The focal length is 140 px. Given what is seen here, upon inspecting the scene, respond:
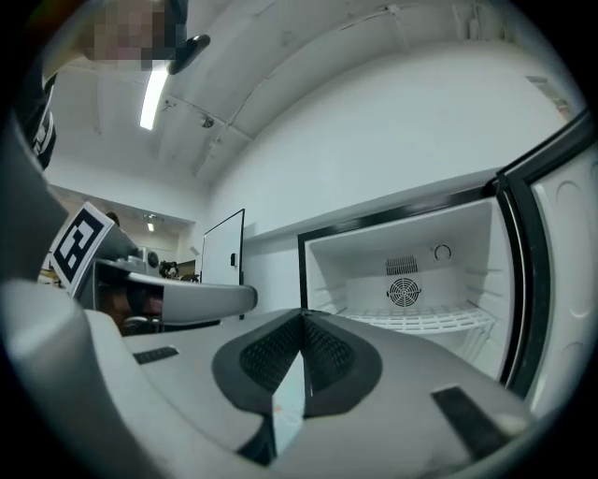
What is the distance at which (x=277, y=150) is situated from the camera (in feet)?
4.30

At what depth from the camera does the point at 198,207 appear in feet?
8.50

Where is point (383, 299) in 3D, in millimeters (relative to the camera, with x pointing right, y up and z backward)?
(244, -182, -356)

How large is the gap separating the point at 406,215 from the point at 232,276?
4.169 feet

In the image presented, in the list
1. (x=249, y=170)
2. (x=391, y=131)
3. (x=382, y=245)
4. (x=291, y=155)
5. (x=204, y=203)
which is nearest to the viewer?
(x=382, y=245)

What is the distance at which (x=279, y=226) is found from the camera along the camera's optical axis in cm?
107.2

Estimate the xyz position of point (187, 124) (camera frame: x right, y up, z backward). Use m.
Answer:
(-1.622, 1.625, -1.377)

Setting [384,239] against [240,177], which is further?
[240,177]

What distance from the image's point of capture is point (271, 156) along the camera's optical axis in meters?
1.36

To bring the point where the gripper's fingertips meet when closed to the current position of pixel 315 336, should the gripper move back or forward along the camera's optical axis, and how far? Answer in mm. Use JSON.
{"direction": "back", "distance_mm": 23}

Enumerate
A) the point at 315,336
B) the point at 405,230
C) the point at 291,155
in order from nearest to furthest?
the point at 315,336
the point at 405,230
the point at 291,155

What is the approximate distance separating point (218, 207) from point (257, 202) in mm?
1249

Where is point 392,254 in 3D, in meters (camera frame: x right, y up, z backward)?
(0.270, -0.051, -0.363)

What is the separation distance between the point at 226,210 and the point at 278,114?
1474 mm

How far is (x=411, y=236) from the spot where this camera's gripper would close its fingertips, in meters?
0.28

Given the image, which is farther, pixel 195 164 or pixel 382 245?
pixel 195 164

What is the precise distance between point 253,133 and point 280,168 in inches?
44.83

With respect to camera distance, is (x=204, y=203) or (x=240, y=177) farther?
(x=204, y=203)

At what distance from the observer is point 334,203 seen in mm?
798

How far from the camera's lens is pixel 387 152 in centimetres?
63.1

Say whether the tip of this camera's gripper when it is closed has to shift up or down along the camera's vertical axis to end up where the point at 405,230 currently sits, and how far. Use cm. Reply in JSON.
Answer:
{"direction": "up", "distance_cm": 6.5}

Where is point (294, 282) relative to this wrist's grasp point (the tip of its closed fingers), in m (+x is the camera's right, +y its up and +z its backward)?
(-0.031, -0.297, -0.968)

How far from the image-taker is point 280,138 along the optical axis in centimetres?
132.2

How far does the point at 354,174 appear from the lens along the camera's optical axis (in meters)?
0.74

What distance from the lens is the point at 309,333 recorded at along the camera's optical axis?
9.0cm

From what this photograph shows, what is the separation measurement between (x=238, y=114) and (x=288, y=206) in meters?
1.56

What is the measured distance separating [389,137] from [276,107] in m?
1.51
